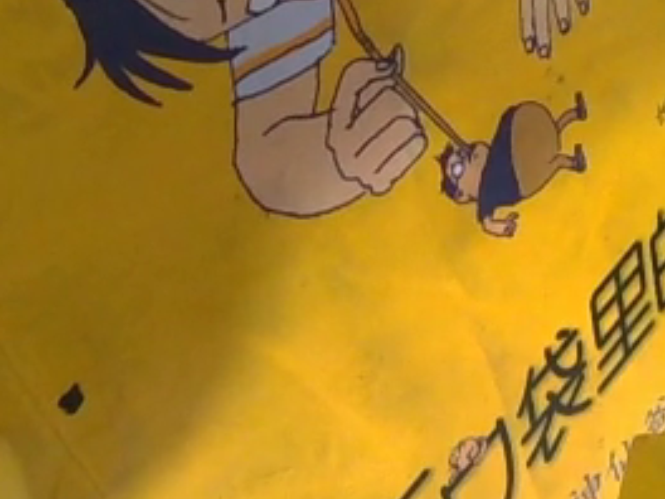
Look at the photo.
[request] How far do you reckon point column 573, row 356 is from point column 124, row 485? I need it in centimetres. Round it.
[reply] 6
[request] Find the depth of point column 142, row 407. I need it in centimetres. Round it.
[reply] 10
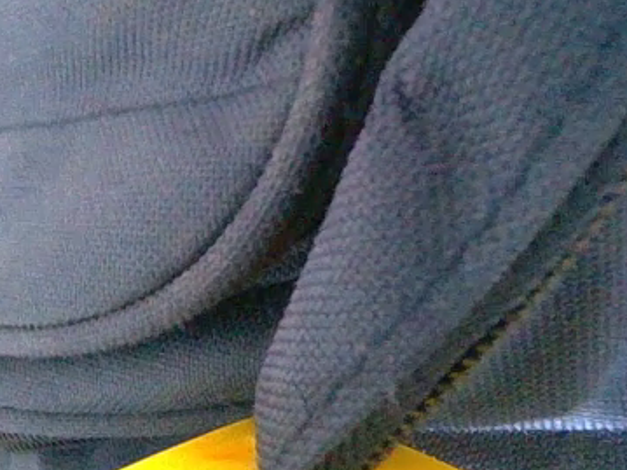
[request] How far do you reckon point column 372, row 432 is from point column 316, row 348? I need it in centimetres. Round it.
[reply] 1
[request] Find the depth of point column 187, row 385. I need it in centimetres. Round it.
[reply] 11
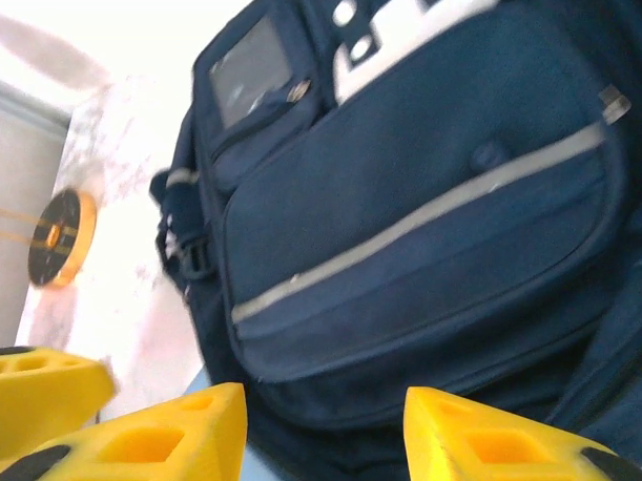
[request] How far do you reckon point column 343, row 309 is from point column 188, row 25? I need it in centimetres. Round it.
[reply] 51
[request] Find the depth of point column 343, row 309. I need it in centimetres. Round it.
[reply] 23
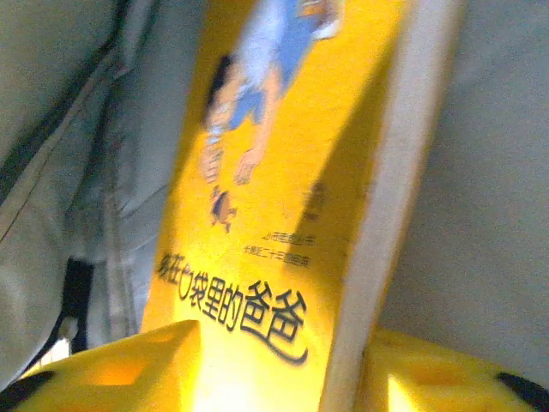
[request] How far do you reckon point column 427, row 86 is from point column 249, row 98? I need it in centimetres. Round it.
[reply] 6
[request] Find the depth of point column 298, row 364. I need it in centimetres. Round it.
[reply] 8
